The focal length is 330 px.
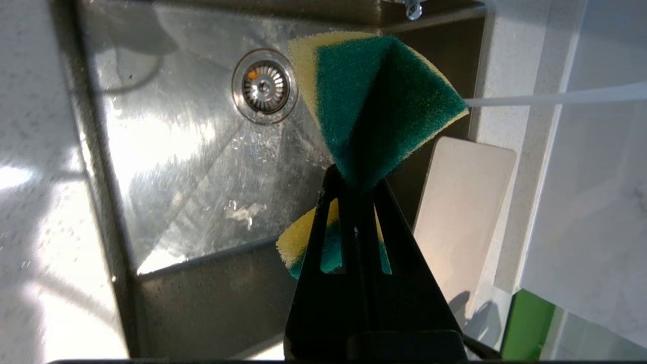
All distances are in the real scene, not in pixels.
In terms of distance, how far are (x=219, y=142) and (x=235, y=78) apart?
99mm

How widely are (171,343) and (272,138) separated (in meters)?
0.324

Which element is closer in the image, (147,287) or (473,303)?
(147,287)

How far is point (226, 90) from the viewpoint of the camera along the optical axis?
0.483m

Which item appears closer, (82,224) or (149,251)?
(82,224)

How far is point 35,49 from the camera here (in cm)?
19.9

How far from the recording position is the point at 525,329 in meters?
0.875

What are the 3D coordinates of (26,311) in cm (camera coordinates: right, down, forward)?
(-20.1, 8.3, 21.7)

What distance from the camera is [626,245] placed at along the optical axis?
534 millimetres

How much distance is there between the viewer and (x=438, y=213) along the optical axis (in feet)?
1.587

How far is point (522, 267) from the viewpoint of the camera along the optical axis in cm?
67.4

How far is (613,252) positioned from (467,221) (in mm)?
255

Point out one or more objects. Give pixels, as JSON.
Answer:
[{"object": "sponge", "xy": [374, 101]}]

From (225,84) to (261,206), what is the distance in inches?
8.08

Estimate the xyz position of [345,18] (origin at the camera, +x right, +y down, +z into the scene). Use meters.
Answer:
(0.034, -0.290, 0.562)

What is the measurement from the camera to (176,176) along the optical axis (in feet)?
1.537

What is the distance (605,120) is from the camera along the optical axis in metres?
0.515

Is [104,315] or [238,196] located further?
[238,196]
